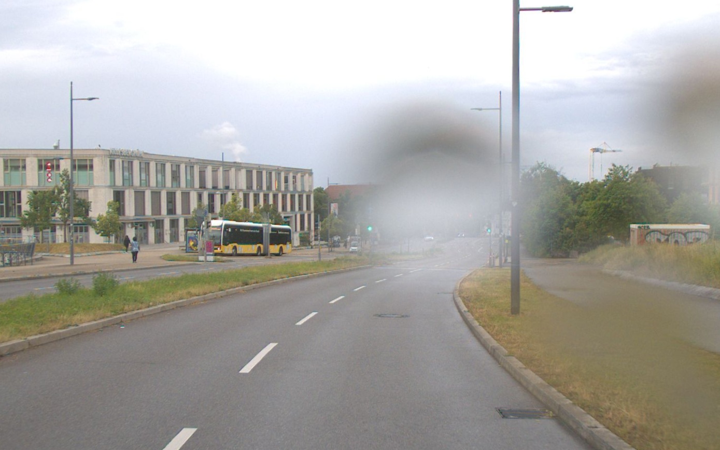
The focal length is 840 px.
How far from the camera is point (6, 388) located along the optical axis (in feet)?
28.4

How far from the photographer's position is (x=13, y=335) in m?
11.9

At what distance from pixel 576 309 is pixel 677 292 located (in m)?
6.89

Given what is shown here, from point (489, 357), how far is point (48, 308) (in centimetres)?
889

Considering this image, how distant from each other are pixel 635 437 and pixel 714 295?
1583 cm

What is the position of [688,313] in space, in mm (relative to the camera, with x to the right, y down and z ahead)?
(6431, 1660, 16396)

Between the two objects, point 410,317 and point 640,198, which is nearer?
point 410,317

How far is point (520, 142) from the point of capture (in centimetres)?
1718

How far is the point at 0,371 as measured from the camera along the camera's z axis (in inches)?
383

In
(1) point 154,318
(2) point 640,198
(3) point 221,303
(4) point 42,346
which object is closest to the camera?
(4) point 42,346

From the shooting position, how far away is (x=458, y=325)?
16684 mm

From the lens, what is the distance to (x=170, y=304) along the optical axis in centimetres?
1925

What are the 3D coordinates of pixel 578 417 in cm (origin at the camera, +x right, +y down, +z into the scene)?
(190, 159, 726)

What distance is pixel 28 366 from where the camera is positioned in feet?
33.7

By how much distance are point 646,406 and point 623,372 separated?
1.93 meters

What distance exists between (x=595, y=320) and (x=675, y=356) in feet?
15.7

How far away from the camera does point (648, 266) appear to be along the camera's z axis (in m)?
33.9

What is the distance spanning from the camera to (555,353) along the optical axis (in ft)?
36.8

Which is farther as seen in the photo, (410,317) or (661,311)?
(410,317)

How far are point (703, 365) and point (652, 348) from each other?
1496mm

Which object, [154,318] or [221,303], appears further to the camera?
[221,303]

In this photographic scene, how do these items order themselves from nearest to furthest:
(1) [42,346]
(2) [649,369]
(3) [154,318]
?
(2) [649,369]
(1) [42,346]
(3) [154,318]

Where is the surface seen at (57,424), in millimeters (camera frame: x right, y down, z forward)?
(-2567, 1613, 7039)
